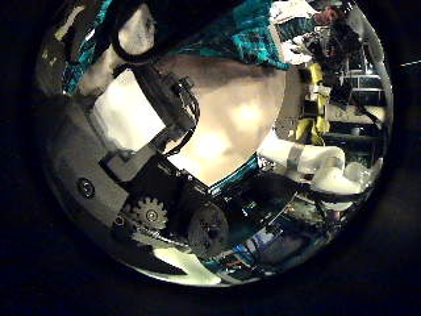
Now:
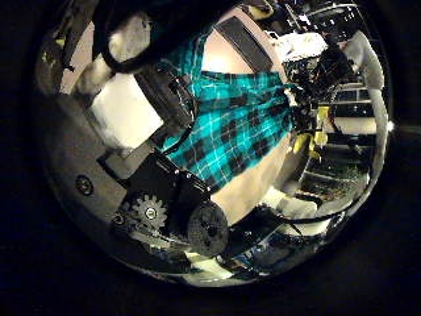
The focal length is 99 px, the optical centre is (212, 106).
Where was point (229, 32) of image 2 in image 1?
out of view
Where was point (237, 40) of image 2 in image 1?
out of view
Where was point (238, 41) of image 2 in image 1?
out of view
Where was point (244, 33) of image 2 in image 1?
out of view
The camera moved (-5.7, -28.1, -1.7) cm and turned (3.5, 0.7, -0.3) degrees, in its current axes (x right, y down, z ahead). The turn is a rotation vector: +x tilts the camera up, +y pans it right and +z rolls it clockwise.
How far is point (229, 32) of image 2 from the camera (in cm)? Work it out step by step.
In image 1: out of view, so can't triangulate
Depth ≈ 24.5 cm
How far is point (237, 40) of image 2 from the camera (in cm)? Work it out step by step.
In image 1: out of view, so can't triangulate
Depth ≈ 25.7 cm
